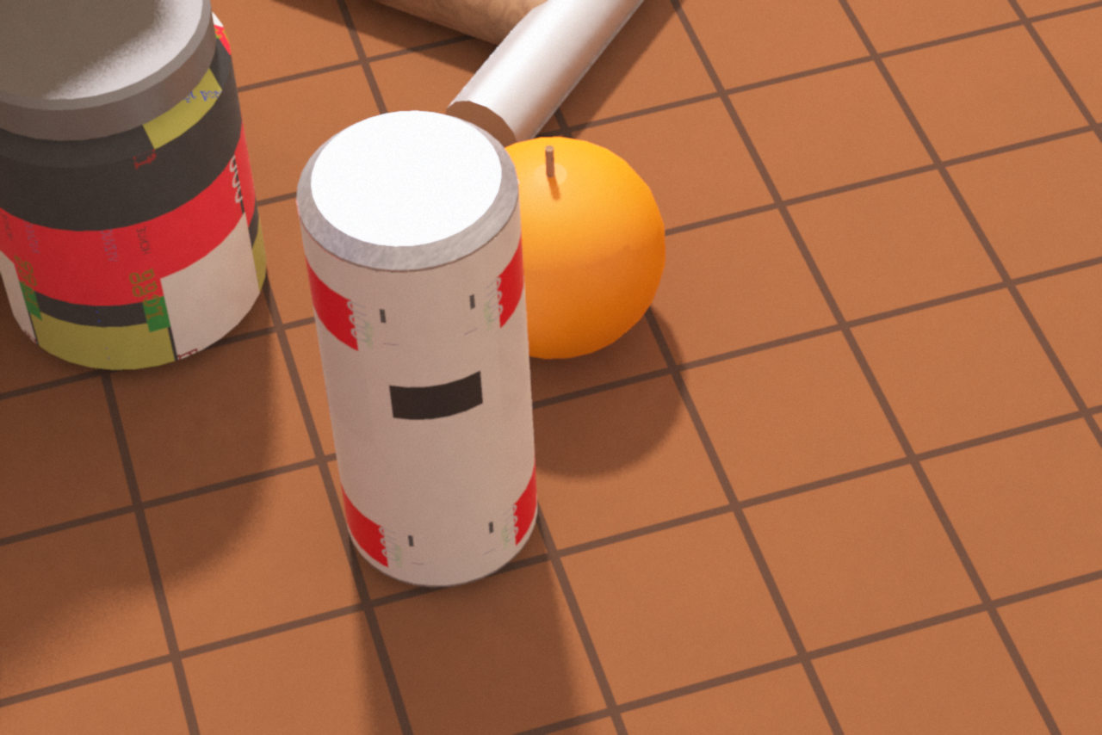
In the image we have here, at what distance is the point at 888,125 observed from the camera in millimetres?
783

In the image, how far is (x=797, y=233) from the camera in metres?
0.75

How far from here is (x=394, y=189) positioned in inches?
22.93

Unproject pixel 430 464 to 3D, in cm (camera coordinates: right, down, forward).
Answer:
(-3.1, 2.5, 62.6)

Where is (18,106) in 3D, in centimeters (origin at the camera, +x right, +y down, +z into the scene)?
(-14.0, -6.8, 64.6)

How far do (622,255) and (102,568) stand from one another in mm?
168

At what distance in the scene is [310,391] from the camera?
71.9 cm

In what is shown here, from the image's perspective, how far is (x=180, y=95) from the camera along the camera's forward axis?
659mm

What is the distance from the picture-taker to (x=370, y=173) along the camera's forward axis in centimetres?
58.6

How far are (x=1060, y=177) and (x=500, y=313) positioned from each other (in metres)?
0.24

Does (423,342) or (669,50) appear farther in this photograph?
(669,50)

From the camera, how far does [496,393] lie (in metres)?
0.62

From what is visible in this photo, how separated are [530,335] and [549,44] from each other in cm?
12.4

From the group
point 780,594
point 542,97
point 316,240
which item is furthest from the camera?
point 542,97

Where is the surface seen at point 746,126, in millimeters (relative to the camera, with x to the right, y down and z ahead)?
(62, -77, 785)

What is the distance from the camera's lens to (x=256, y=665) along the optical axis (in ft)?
2.15

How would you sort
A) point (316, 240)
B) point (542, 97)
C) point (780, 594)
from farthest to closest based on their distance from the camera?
point (542, 97) → point (780, 594) → point (316, 240)

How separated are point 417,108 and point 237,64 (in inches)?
2.53

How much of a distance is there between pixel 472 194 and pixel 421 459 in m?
0.08

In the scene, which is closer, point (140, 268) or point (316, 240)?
point (316, 240)

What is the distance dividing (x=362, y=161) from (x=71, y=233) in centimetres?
12.3

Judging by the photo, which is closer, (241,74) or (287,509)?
(287,509)

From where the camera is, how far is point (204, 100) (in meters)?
0.67
